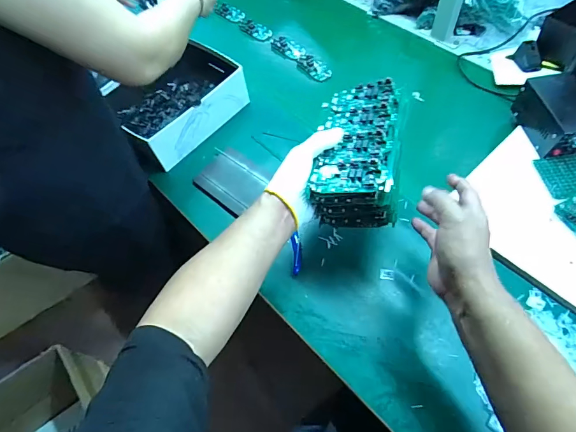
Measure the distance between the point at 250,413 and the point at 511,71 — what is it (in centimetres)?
118.8

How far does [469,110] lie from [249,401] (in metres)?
1.054

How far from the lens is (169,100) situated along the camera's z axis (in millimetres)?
810

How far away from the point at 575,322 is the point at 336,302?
33.3cm

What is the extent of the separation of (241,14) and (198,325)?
34.80 inches

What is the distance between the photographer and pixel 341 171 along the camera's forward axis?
0.486 metres

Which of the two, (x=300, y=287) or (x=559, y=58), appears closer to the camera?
(x=300, y=287)

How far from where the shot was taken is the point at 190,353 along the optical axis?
1.296 ft

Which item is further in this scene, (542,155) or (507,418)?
(542,155)

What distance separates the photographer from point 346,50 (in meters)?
0.997

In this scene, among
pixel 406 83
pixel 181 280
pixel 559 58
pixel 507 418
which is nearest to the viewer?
pixel 507 418

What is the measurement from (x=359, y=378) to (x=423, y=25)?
0.808m

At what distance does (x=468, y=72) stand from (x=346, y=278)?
572mm

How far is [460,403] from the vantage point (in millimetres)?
471

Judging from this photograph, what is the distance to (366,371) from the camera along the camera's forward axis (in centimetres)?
51.3

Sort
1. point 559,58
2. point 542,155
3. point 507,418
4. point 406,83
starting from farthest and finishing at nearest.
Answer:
1. point 406,83
2. point 559,58
3. point 542,155
4. point 507,418

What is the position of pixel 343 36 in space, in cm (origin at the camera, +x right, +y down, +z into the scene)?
(14.7, -47.7, 98.8)

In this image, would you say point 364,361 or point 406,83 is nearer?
point 364,361

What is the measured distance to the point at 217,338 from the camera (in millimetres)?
441

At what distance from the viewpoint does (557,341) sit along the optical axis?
0.501 m

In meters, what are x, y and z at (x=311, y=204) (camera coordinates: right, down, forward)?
(0.033, -0.015, 0.512)

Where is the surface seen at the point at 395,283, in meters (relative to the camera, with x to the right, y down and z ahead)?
(0.166, 0.104, 0.573)

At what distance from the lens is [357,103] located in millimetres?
534
